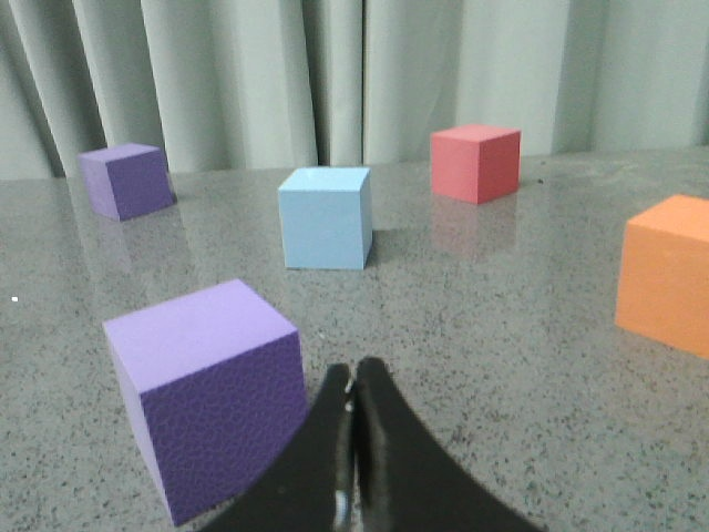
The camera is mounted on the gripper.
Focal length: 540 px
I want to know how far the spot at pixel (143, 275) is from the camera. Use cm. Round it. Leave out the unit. 42
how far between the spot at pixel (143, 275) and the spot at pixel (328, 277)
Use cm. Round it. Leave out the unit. 14
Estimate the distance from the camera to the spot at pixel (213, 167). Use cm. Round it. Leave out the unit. 73
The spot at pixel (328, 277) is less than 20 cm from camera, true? no
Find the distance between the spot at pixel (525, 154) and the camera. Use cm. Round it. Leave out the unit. 69
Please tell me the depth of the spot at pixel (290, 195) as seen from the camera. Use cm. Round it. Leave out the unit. 39
